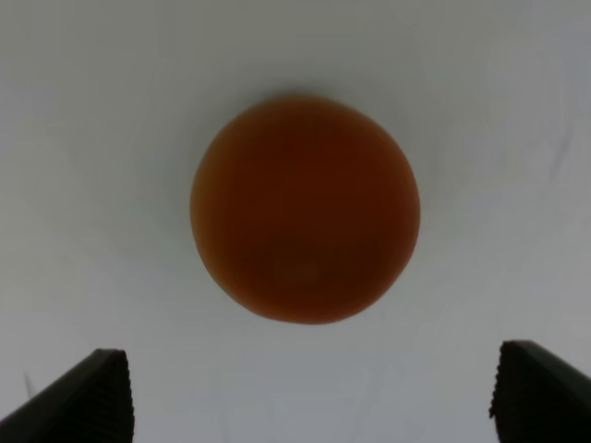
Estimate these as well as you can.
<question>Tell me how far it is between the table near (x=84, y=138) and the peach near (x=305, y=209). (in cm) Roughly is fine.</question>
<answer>The table near (x=84, y=138) and the peach near (x=305, y=209) sit about 8 cm from each other.</answer>
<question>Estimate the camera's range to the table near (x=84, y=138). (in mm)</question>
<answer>The z-distance from the camera to the table near (x=84, y=138) is 171 mm.</answer>
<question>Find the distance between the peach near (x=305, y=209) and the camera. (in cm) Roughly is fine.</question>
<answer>Seen from the camera, the peach near (x=305, y=209) lies at a depth of 14 cm.</answer>
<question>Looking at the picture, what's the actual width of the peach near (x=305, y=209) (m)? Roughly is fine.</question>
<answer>In reality, the peach near (x=305, y=209) is 0.06 m wide.</answer>
